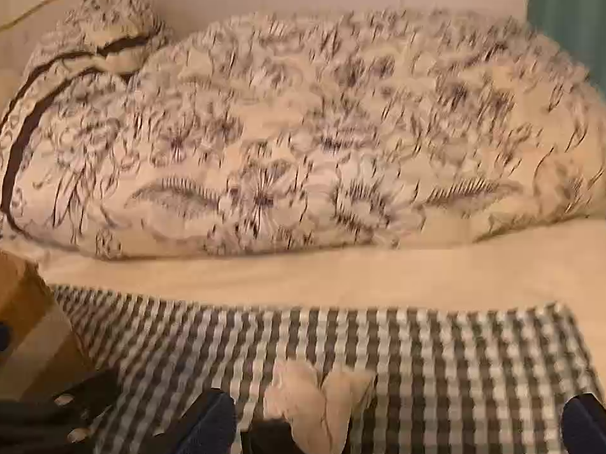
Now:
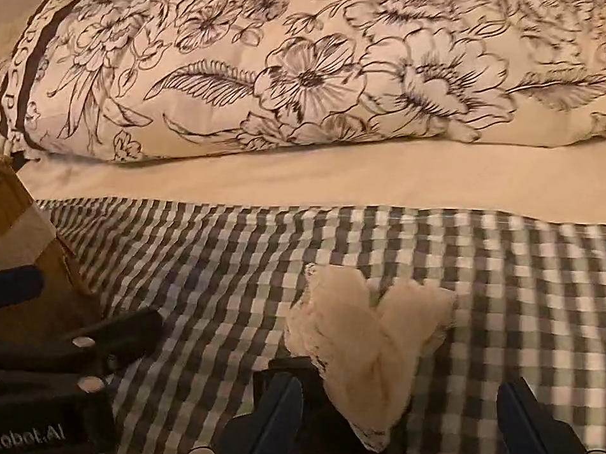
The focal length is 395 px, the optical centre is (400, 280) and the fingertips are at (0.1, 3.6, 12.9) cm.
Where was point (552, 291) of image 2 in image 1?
[448, 365]
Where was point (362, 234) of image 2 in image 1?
[308, 330]
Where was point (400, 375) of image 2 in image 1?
[339, 430]
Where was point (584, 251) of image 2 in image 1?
[473, 334]
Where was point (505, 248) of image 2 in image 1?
[413, 336]
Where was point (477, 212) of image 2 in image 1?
[393, 310]
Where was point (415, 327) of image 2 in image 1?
[348, 398]
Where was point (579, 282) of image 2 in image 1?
[469, 356]
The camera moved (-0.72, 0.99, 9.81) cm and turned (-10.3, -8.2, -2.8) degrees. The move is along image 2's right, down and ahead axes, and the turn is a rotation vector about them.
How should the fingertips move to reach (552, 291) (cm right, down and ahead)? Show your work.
Same point in image 1: (448, 365)
Lens distortion: too large to triangulate
Depth by eye ≈ 22.7 cm
Right of the camera ≈ 9.3 cm
Down from the camera ≈ 0.7 cm
From the fingertips = (right, down, depth) - fingertips = (9.3, 0.7, 22.7) - (0.1, 3.6, 12.9) = (9.2, -2.9, 9.8) cm
Between the fingers? no
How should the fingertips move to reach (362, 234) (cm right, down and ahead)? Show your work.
Same point in image 1: (308, 330)
Lens distortion: too large to triangulate
Depth by eye ≈ 26.8 cm
Right of the camera = (x - centre x) · depth / focal length = (362 - 400) · 26.8 / 395 = -2.6 cm
Down from the camera = (y - centre y) · depth / focal length = (234 - 280) · 26.8 / 395 = -3.1 cm
From the fingertips = (right, down, depth) - fingertips = (-2.6, -3.1, 26.8) - (0.1, 3.6, 12.9) = (-2.7, -6.7, 13.9) cm
Between the fingers? no
